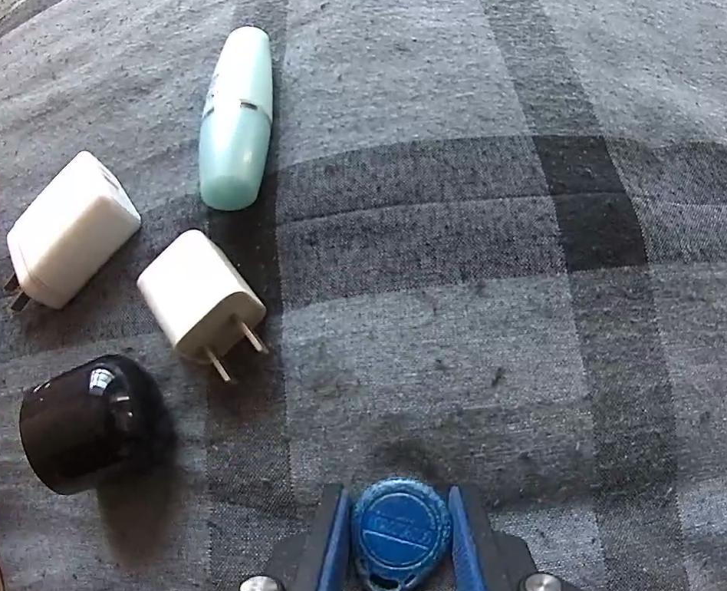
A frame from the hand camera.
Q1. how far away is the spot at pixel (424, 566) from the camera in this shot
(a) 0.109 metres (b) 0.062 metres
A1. (a) 0.109 metres

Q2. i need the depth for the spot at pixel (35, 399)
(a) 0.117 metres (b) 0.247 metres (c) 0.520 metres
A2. (a) 0.117 metres

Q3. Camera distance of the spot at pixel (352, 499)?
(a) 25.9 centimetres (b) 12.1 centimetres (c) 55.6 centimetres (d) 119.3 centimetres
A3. (b) 12.1 centimetres

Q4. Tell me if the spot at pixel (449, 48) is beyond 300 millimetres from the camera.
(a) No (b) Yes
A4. (a) No

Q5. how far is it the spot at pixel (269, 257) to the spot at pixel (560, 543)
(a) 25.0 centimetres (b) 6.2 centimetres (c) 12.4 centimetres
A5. (c) 12.4 centimetres

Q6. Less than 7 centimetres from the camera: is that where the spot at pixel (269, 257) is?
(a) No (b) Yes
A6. (a) No

